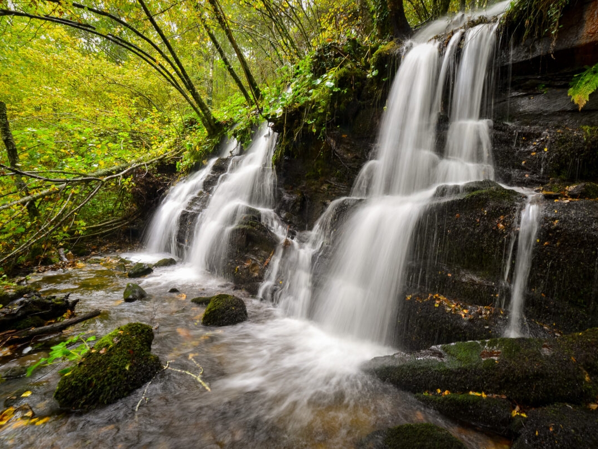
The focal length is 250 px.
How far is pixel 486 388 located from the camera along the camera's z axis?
2.16 metres

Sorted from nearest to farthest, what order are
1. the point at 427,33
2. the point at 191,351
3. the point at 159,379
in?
the point at 159,379 → the point at 191,351 → the point at 427,33

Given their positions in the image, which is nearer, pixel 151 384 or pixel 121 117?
pixel 151 384

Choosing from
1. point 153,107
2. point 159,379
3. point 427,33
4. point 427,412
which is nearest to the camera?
point 427,412

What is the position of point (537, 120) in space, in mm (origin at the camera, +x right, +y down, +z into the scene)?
(4321, -1871, 4394)

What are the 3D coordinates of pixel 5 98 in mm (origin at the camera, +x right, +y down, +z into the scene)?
(-10820, -4635, 9700)

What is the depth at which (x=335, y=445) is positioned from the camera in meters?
2.01

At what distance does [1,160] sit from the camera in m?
5.80

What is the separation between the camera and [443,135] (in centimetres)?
529

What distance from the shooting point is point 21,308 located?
3387 millimetres

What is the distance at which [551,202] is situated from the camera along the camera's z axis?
2.76 meters

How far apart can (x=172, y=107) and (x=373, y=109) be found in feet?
44.4

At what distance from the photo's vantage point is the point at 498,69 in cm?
486

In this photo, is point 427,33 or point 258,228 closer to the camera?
point 258,228

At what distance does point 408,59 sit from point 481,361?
20.8 ft

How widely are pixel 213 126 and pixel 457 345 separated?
1063 centimetres

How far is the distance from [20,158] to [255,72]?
33.6 ft

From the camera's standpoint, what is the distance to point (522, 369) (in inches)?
82.5

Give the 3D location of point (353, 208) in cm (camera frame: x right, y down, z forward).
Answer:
(108, -32, 489)

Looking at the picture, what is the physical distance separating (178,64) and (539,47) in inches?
331

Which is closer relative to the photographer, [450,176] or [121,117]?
[450,176]

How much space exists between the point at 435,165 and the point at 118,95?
46.5ft

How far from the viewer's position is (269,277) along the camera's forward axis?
5.46 meters
